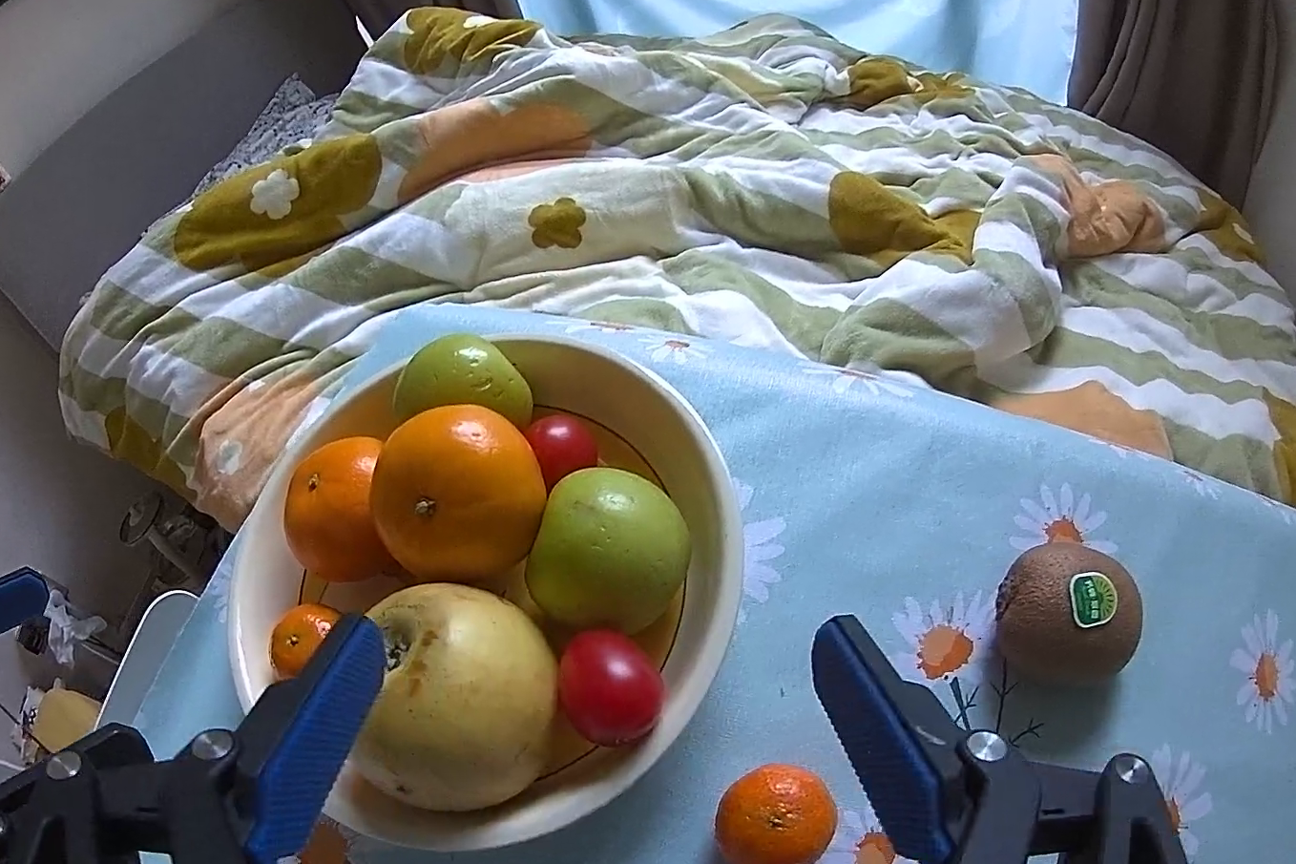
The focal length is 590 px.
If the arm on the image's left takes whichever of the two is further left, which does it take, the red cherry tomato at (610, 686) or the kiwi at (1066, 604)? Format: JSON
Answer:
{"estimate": "the red cherry tomato"}
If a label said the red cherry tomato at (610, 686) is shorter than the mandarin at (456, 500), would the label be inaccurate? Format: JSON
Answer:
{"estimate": "no"}
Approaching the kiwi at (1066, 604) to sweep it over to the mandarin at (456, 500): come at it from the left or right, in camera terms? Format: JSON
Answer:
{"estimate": "right"}
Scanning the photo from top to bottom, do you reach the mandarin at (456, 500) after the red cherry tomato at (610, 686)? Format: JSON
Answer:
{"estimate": "no"}
